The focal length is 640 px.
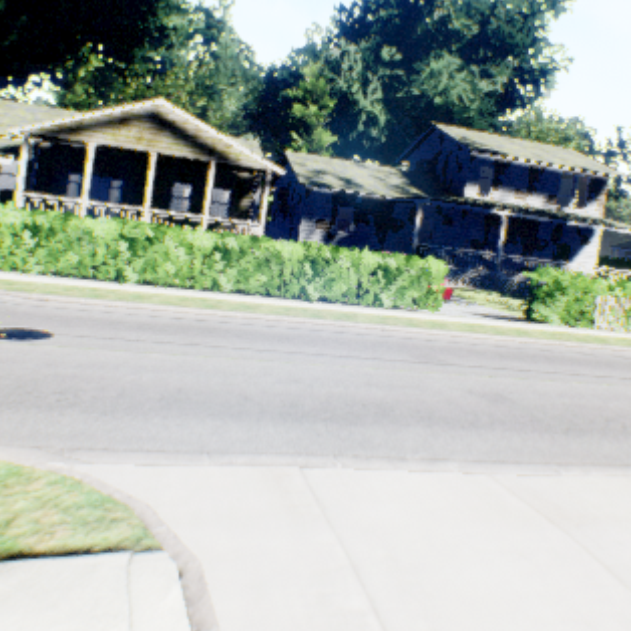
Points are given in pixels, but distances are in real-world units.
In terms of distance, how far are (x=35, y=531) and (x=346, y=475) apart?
2.94 m

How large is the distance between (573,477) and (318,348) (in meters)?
6.37

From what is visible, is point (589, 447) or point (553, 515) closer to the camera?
point (553, 515)

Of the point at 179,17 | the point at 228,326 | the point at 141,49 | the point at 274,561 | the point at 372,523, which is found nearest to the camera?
the point at 274,561

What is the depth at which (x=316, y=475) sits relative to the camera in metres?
6.58

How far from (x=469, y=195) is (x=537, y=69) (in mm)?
22757

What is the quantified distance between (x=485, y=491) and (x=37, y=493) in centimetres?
414

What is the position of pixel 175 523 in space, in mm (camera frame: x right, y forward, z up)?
(-1064, 5272, -1561)

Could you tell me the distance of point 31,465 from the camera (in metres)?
5.88

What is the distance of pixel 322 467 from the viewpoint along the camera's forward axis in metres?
6.81

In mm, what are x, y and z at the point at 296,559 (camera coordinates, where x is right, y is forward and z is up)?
(-124, 4951, -1729)

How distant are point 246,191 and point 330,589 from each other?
3002cm

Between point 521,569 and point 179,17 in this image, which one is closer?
point 521,569

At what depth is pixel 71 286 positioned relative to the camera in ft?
53.4

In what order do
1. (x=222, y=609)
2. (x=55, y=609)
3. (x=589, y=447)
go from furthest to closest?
1. (x=589, y=447)
2. (x=222, y=609)
3. (x=55, y=609)

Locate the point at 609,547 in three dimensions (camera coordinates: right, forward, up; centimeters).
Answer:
(255, 574, -196)

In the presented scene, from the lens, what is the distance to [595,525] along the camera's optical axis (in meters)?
6.13

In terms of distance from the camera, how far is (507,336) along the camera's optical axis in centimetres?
1743

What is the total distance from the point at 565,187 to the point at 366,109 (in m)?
19.1

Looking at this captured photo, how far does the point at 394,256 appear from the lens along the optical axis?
65.0 feet

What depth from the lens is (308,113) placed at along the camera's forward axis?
50535 millimetres

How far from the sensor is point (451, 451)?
783 centimetres

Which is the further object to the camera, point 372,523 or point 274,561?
point 372,523
